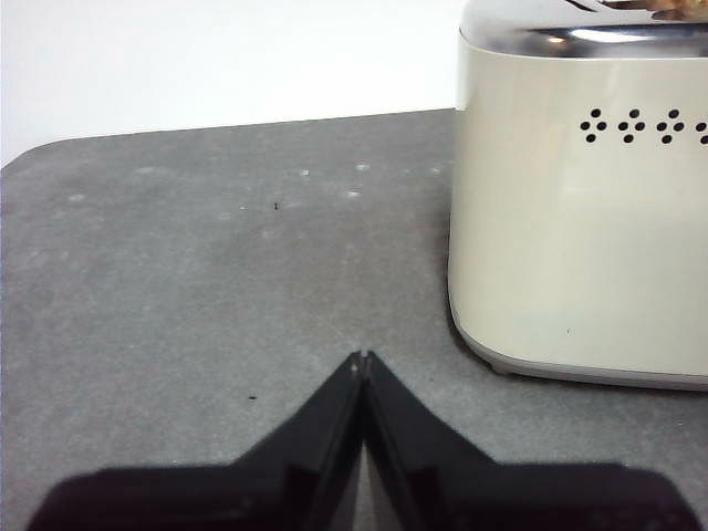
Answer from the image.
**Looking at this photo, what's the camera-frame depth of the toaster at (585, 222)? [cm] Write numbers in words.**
twenty-one centimetres

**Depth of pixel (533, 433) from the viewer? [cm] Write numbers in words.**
twenty-five centimetres

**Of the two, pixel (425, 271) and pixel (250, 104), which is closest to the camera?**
pixel (425, 271)

